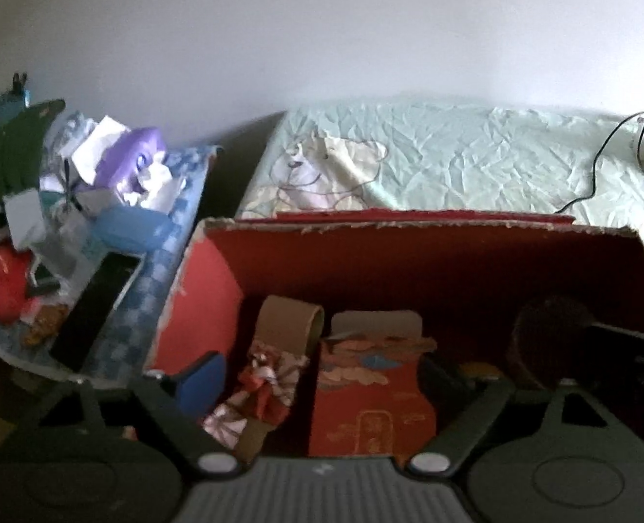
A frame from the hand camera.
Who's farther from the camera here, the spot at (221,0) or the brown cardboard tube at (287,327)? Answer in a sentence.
Comparing the spot at (221,0) with the brown cardboard tube at (287,327), the object at greater depth is the spot at (221,0).
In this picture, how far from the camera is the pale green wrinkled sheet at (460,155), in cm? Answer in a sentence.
The pale green wrinkled sheet at (460,155) appears at a camera distance of 45.4 centimeters.
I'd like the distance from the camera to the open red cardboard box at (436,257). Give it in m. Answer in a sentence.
The camera sees the open red cardboard box at (436,257) at a depth of 0.241 meters.
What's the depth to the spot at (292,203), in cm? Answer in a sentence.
The estimated depth of the spot at (292,203) from the camera is 43.3 centimeters.
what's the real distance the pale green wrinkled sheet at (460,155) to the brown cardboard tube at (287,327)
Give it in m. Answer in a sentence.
The distance from the pale green wrinkled sheet at (460,155) to the brown cardboard tube at (287,327) is 0.345 meters.
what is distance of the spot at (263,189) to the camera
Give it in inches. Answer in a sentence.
Looking through the camera, the spot at (263,189) is about 18.1 inches away.
